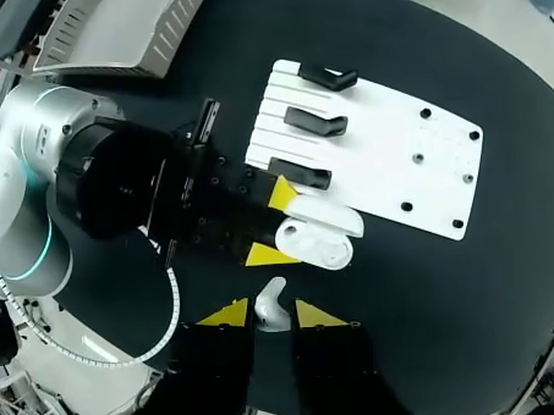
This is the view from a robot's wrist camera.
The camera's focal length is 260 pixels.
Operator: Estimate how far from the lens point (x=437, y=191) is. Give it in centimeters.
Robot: Roughly 27.6 cm.
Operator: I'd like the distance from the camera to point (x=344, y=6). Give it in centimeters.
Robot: Depth: 28.3 cm.
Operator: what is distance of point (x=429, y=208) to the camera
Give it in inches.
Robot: It's about 11.0 in away.
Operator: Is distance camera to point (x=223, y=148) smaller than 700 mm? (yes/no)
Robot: yes
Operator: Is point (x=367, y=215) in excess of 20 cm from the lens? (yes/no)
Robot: yes
